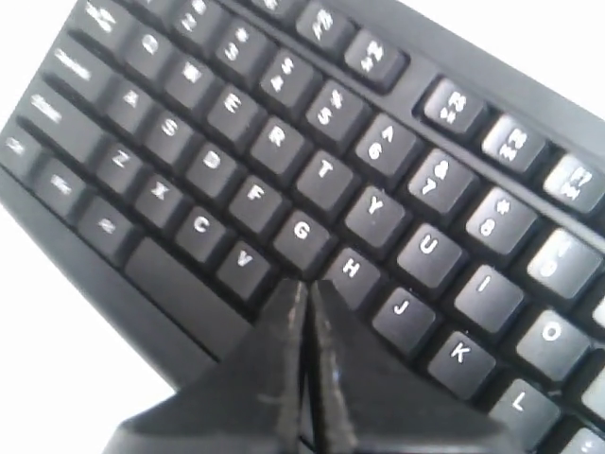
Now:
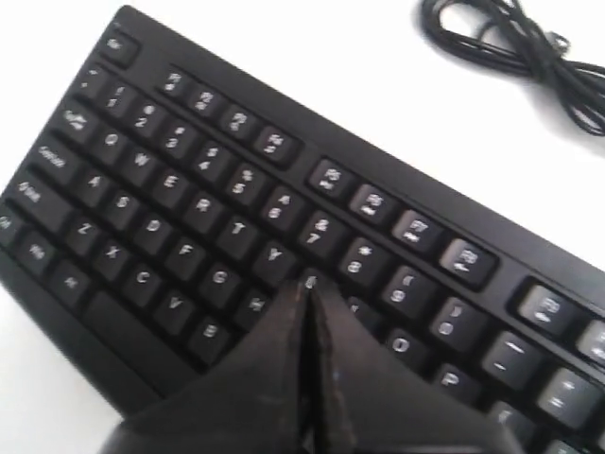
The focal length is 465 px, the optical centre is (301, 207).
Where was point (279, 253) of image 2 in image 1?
[381, 203]
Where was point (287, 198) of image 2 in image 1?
[391, 132]
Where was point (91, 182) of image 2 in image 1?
[126, 99]
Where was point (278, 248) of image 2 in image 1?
[380, 197]
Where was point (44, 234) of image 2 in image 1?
[69, 163]
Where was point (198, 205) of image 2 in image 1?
[271, 137]
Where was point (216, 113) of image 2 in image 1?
[293, 12]
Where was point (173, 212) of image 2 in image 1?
[237, 144]
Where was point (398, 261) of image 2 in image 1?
[548, 224]
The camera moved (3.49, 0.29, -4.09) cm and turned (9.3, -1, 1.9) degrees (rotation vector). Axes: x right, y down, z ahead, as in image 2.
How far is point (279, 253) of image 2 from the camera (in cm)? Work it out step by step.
Match in image 1: (381, 203)
Lens distortion: small
With the camera's turn undone = (381, 203) rotated by (-9.3, 1, -1.9) degrees = (391, 276)
Parallax in x = 391 - 279 = 112 px
Pixels from centre = 391 - 301 = 90 px
Depth = (focal length * move right - pixels from centre * move ahead) / parallax = (465 * 3.49 - 90 * (-4.09)) / 112 = (1622.85 - (-368.1)) / 112 = 1990.95 / 112 = 17.8 cm
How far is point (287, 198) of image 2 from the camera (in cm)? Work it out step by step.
Match in image 1: (391, 132)
Lens distortion: small
With the camera's turn undone = (391, 132) rotated by (-9.3, 1, -1.9) degrees = (397, 205)
Parallax in x = 397 - 287 = 110 px
Pixels from centre = 397 - 301 = 96 px
Depth = (focal length * move right - pixels from centre * move ahead) / parallax = (465 * 3.49 - 96 * (-4.09)) / 110 = (1622.85 - (-392.64)) / 110 = 2015.49 / 110 = 18.3 cm
